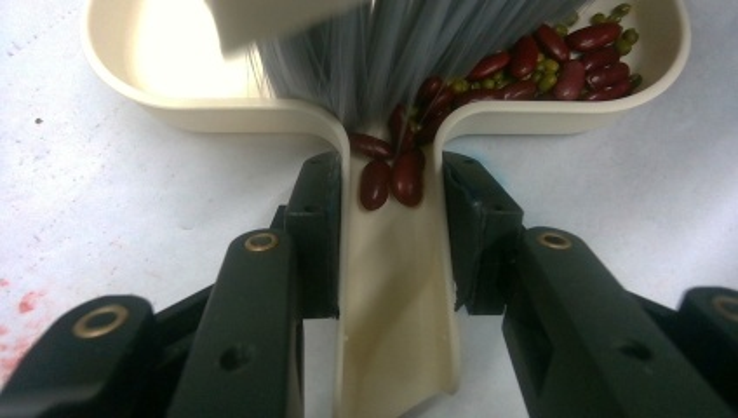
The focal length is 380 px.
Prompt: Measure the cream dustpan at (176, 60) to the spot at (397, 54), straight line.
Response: ~70 millimeters

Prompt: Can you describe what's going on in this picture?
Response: A dark gripper is holding a cream-coloured scoop or tray by its narrow channel over a white surface. Dark red beans and small green ones sit in the wide part, and grey bristles reach in from the top. A few of the red beans have moved into the channel.

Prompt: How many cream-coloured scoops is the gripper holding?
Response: Just one.

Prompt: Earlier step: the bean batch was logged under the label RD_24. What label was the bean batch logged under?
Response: The bean batch was logged under RD_24.

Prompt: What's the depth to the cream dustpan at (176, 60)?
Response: ~116 millimeters

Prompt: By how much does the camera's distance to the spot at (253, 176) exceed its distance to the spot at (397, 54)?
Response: ~26 millimeters

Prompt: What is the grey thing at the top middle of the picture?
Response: It looks like the bristles of a brush.

